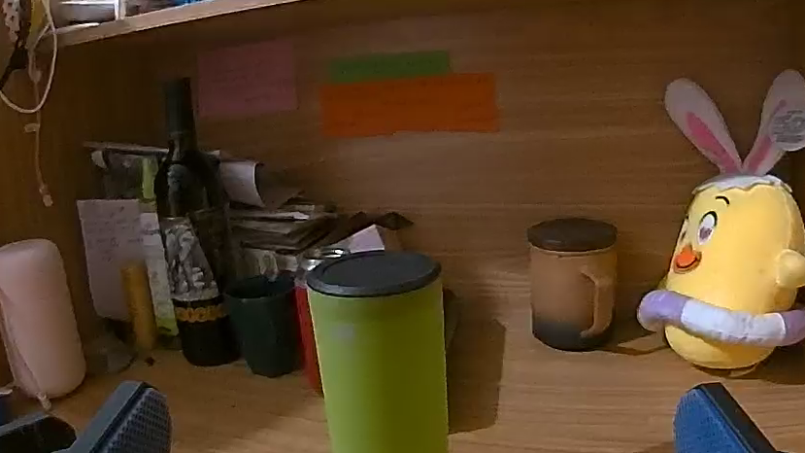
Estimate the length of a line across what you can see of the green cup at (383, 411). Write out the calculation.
Physical size ≈ 6.0 cm
Opposite edges: (327, 415), (446, 407)
Size in the image = sqrt((446 - 327)^2 + (415 - 407)^2) = 119 px
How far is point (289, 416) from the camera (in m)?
0.50
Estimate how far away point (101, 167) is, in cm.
64.2
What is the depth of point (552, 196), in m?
0.64
